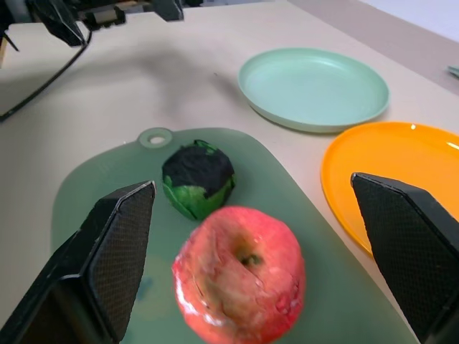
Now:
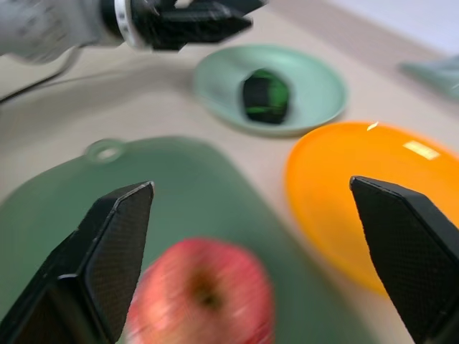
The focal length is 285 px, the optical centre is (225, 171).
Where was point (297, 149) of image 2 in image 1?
[334, 145]
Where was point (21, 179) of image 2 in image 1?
[84, 157]
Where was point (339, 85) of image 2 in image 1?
[382, 87]
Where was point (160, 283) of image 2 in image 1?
[204, 240]
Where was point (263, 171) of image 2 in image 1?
[301, 164]
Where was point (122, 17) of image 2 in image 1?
moved
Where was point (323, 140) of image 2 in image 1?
[362, 138]
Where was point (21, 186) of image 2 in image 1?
[84, 163]
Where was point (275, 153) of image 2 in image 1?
[313, 148]
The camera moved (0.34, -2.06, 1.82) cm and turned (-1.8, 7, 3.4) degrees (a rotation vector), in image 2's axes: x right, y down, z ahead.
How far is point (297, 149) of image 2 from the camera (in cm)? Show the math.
Match in image 1: (334, 145)
Lens distortion: small
With the camera's turn undone = (334, 145) rotated by (1.8, -7, -3.4) degrees = (294, 132)
Parallax in y = 132 - 149 = -17 px
Pixels from centre = 132 - 171 = -39 px
Depth = (focal length * move down - pixels from centre * move ahead) / parallax = (285 * (-2.06) - (-39) * 1.82) / (-17) = (-587.1 - (-70.98)) / (-17) = -516.12 / (-17) = 30.4 cm
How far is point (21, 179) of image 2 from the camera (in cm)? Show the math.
Match in image 1: (84, 157)
Lens distortion: small
With the camera's turn undone = (84, 157) rotated by (1.8, -7, -3.4) degrees = (36, 157)
Parallax in y = 157 - 179 = -22 px
Pixels from centre = 157 - 171 = -14 px
Depth = (focal length * move down - pixels from centre * move ahead) / parallax = (285 * (-2.06) - (-14) * 1.82) / (-22) = (-587.1 - (-25.48)) / (-22) = -561.62 / (-22) = 25.5 cm
